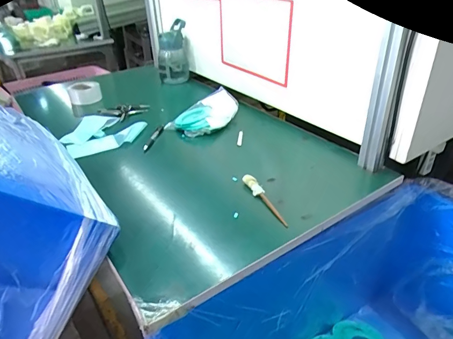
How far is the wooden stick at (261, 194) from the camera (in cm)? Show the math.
Edge pixels: (245, 174), (285, 227)
True size ~ 13.3 cm
Size in pixels = sqrt((285 - 245)**2 + (227 - 174)**2) = 66 px
Focal length ~ 360 px
Depth = focal length * true size / size in pixels = 360 * 13.3 / 66 = 72.5 cm
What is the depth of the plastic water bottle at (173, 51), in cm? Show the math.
Edge pixels: (175, 19), (181, 83)
True size ~ 25.3 cm
Size in pixels = sqrt((181 - 175)**2 + (83 - 19)**2) = 64 px
Depth = focal length * true size / size in pixels = 360 * 25.3 / 64 = 142.3 cm
